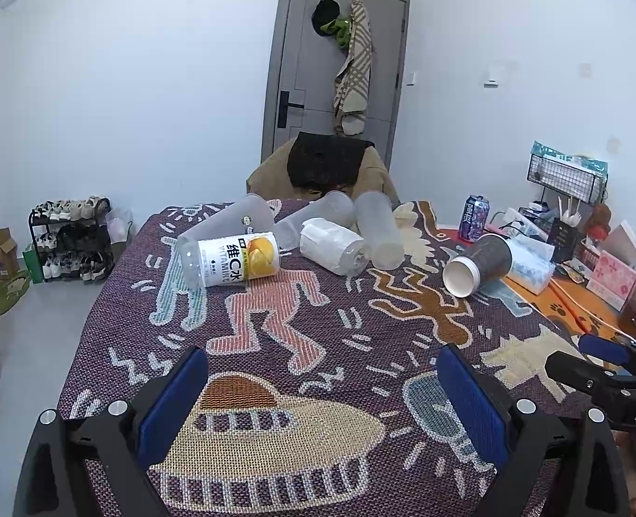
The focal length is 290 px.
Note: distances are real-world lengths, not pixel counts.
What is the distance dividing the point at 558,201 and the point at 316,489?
3.682ft

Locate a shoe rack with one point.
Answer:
(71,238)

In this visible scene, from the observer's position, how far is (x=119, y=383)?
0.677ft

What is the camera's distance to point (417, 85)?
1.526 metres

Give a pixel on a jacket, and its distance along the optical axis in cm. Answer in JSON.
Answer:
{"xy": [321, 168], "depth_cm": 108.4}

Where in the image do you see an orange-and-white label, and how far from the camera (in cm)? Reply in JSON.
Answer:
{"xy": [230, 264], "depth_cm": 35.9}

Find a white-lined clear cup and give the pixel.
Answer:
(333,252)

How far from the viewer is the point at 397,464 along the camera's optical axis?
182 millimetres

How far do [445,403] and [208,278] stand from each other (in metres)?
0.313

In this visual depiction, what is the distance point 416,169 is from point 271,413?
172.7 centimetres

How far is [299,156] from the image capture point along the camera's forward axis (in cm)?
109.7

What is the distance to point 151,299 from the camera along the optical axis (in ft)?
1.065

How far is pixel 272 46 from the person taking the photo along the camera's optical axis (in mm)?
1390

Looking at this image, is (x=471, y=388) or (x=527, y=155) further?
(x=527, y=155)

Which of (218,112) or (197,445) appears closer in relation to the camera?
(197,445)

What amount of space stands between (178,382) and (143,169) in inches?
74.65

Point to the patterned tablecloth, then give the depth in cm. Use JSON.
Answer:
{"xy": [321, 341], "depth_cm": 30.9}

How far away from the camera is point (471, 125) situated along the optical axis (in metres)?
1.162

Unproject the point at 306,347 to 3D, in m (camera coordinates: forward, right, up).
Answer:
(0.299, -0.012, -0.095)

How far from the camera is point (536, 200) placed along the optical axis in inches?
34.19

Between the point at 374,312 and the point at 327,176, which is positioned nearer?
the point at 374,312

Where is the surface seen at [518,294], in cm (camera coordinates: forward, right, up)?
(43.6, 37.0, -6.4)
